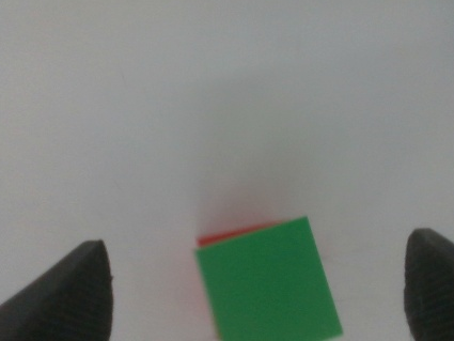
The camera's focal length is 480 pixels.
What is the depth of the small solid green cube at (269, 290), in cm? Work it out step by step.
True span: about 4.5 cm
Edges: (211, 308), (324, 275)
Span in the image = sqrt((324 - 211)^2 + (308 - 275)^2) = 118 px
Distance from the camera = focal length * true span / span in the image = 480 * 4.5 / 118 = 18.3 cm
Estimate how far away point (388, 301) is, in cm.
29.8
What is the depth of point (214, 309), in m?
0.183
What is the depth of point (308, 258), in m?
0.186
